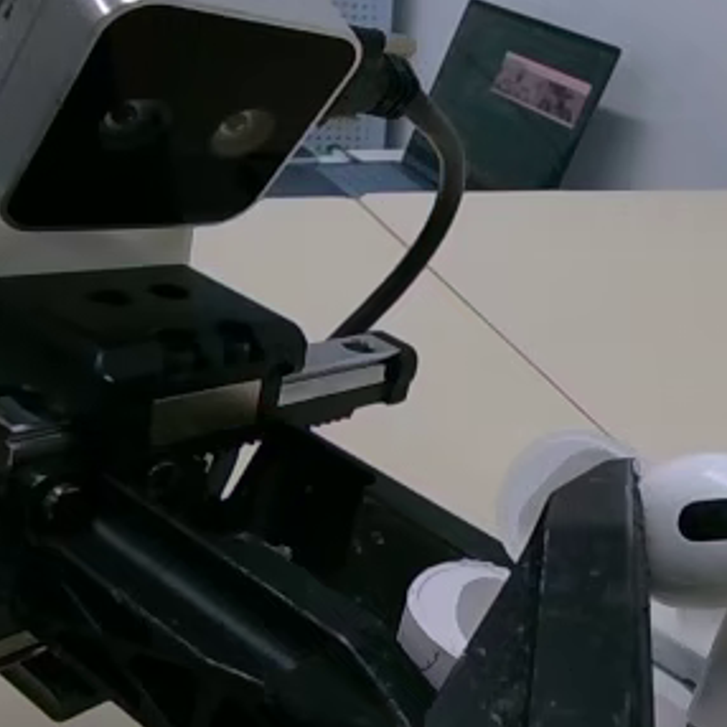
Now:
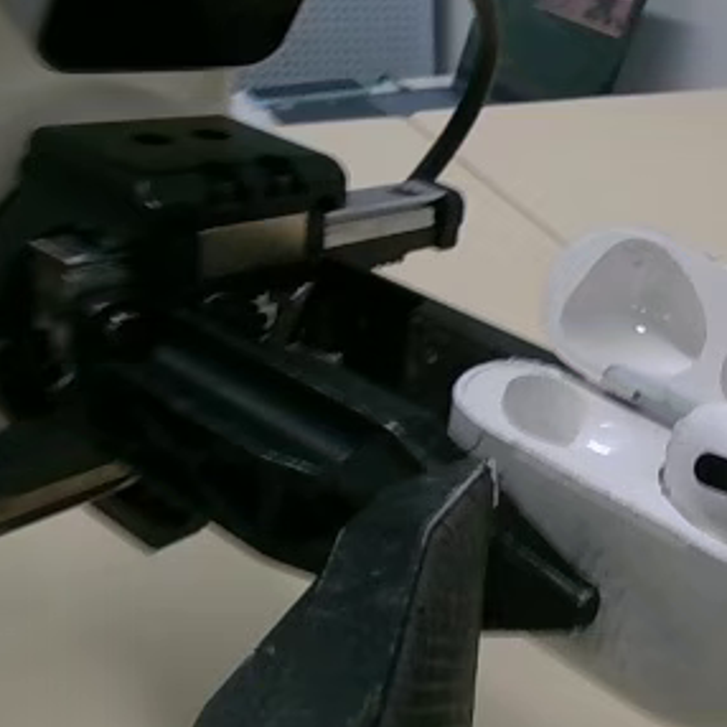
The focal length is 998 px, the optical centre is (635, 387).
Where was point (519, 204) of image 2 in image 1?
[468, 301]
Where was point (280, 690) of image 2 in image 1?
on the gripper
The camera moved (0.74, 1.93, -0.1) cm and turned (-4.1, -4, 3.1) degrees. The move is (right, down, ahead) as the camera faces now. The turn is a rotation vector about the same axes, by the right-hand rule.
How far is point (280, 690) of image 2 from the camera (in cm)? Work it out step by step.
Match in image 1: it moves with the camera, so can't triangulate
Estimated depth ≈ 6.5 cm
